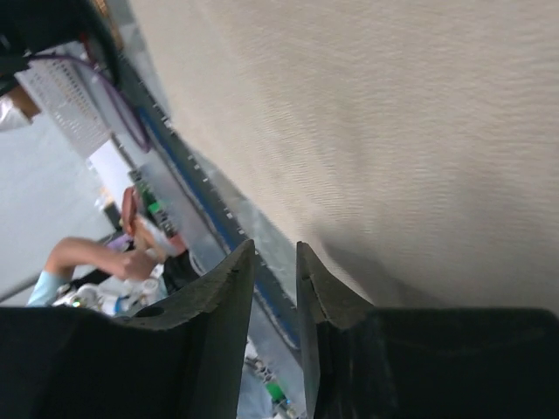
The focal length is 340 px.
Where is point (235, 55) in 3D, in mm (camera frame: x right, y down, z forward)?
(-21, -62, 139)

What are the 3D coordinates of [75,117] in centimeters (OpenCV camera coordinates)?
(-54.3, -23.3, 87.7)

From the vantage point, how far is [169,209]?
27.70 inches

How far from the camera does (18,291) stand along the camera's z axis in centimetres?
241.4

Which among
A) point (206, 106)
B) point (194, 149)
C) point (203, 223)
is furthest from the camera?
point (203, 223)

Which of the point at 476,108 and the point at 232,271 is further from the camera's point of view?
the point at 232,271

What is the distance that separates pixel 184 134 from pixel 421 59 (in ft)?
0.78

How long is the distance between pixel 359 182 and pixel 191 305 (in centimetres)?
6.5

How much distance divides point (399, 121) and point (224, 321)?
67 millimetres

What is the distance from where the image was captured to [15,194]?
8.044 ft

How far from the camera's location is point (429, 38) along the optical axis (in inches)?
2.70

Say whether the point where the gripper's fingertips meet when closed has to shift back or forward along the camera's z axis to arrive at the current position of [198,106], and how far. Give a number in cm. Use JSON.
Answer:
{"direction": "forward", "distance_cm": 6.2}

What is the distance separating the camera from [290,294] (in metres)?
0.26

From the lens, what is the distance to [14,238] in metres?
2.44

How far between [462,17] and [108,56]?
1.247 ft

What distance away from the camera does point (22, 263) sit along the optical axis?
2.44m

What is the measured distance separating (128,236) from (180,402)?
105.9cm

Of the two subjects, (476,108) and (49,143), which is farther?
(49,143)

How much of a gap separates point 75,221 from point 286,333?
2.68 m

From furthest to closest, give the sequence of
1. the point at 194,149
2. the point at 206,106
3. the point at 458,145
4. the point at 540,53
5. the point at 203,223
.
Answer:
the point at 203,223, the point at 194,149, the point at 206,106, the point at 458,145, the point at 540,53

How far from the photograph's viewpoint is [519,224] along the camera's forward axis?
7.3cm

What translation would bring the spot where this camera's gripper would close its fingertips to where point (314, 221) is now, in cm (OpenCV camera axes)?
(1.8, -1.2, 0.9)

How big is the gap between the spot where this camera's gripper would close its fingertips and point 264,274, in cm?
14.9

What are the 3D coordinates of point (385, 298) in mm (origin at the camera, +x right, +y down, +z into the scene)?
(41, 37, 140)

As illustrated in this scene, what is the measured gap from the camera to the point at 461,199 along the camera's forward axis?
3.25 inches

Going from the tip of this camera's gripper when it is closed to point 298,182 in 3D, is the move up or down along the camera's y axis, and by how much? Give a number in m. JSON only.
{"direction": "up", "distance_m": 0.029}

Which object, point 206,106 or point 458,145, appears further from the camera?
point 206,106
